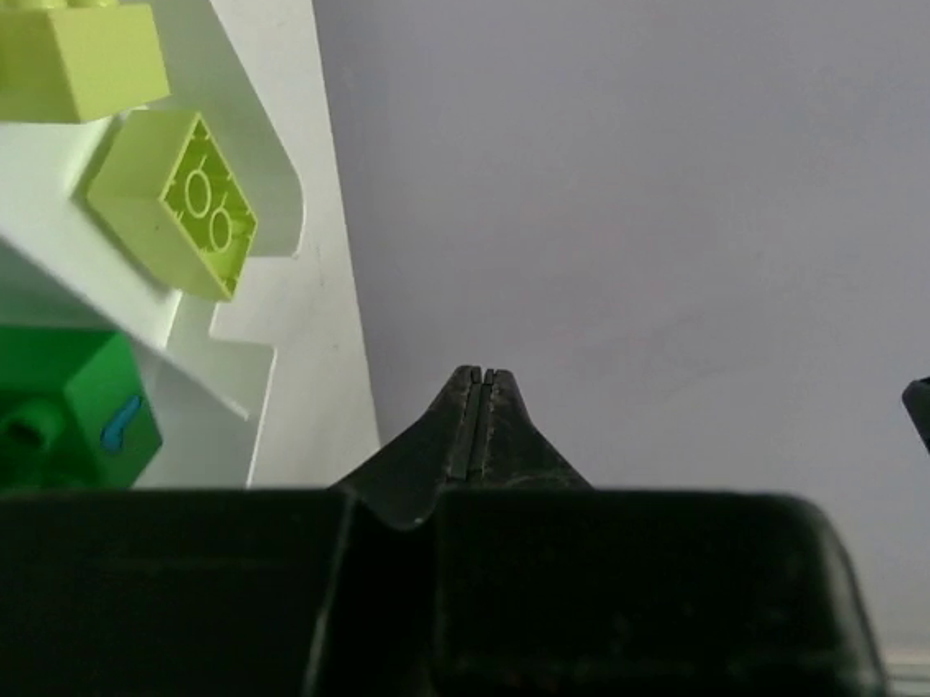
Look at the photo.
Using top-left origin pixel coordinates, which of the small pale yellow-green plastic brick @ [164, 189] or the green lego @ [77, 53] has the minimum vertical coordinate? -> the green lego
If each half of the frame held a separate inventory, which half's inventory, left or right, would be missing the green lego @ [77, 53]? -> right
Suppose another picture is butted against this photo's right edge. Is the green lego @ [77, 53] nearer that shared border than the opposite edge? -> no
If the robot shifts sideways to the camera's right, does it go toward or away from the small pale yellow-green plastic brick @ [164, 189]? -> away from
